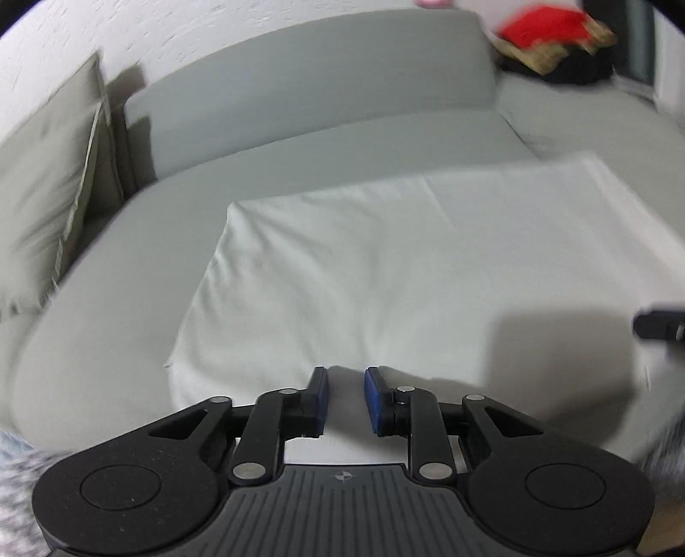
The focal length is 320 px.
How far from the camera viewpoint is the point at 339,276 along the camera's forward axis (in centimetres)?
25.0

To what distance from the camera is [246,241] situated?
323 millimetres

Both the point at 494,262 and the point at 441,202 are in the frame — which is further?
the point at 441,202

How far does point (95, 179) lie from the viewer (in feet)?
1.763

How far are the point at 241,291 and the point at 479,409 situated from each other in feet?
0.720

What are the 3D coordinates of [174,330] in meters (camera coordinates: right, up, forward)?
(-0.152, -0.025, 0.253)

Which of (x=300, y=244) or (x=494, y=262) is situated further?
(x=300, y=244)

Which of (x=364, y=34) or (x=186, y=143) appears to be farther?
(x=186, y=143)

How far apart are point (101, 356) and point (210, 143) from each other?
532 millimetres

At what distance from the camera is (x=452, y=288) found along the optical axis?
217mm

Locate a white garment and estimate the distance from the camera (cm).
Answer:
[385, 274], 24.2 cm

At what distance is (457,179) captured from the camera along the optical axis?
0.330 m

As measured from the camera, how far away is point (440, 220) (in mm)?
282

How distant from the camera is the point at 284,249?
0.295 m

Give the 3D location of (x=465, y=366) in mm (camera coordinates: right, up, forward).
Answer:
(68, -36, 169)

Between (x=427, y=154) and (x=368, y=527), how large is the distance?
450 mm

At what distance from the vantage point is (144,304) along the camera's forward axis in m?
0.294

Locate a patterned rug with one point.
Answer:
(16, 480)

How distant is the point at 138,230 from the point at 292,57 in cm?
45.5
